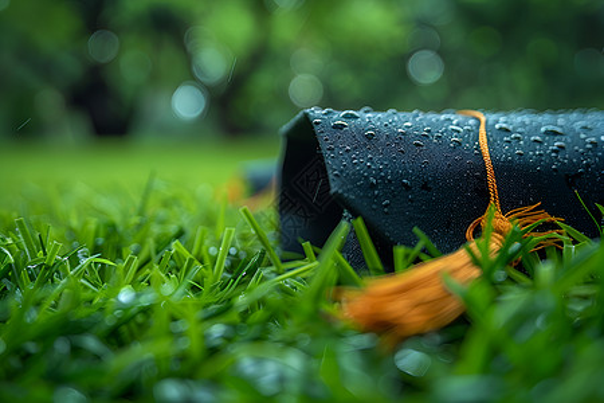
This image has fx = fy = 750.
**Estimate the camera's range to the point at (512,186). Roughly is fine. Say it as you would aloud.**
thirty-four centimetres

**Taking 76 centimetres as the threshold, is the orange thread beyond it from the camera?**
no

**From where this photo was taken, how far away is the point at (407,211)? Roughly is fine. Say it as you would aloud.**
thirty-four centimetres

**Please compute the straight-line distance between the orange thread at (424,280) and the point at (512,186). Roughly is fine. Say it as you would aloud.**
six centimetres

**Find the distance between the point at (407,211) and the point at (504,206). Roughly is fine. Say it as you would aloud.**
four centimetres

**I want to know how far the point at (504,206) is from the camera. Roughly is fine. Say it as you would aloud.**
thirty-four centimetres

**How far away from the viewer does the point at (215,335) sit? Roughly is fine. Say it as you would aloud.**
thirty-two centimetres

